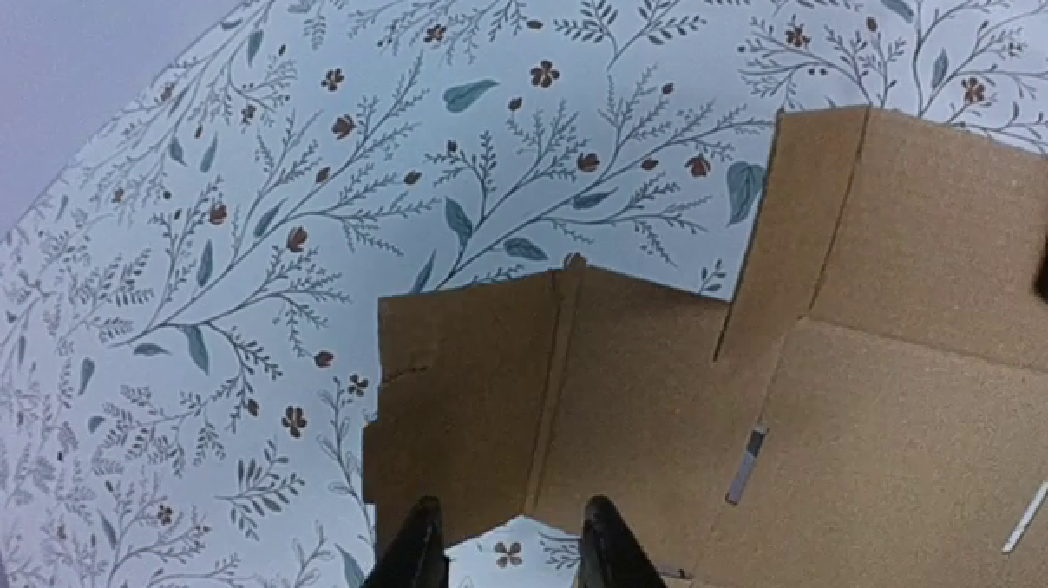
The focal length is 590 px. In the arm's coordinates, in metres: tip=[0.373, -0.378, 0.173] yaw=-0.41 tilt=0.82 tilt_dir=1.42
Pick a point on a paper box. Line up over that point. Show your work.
Paper box: at (885, 359)
Going straight down, the gripper lands at: (588, 481)
Gap right in the image ≈ 0.087 m
Gap up in the image ≈ 0.029 m
Image right, in the arm's axes = (cos(yaw), sin(yaw)) = (cos(-0.41), sin(-0.41)) = (0.917, -0.399)
Image up, in the arm's axes = (-sin(yaw), cos(yaw)) = (0.399, 0.917)
Move = gap right × image right + gap up × image up = 0.087 × (0.917, -0.399) + 0.029 × (0.399, 0.917) = (0.091, -0.008) m
Goal = tip + move = (0.373, -0.378) + (0.091, -0.008) = (0.464, -0.386) m
Distance to move = √(0.091² + (-0.008)²) = 0.091 m
Lined up already (within 0.02 m)? 0.091 ≥ 0.02, so no
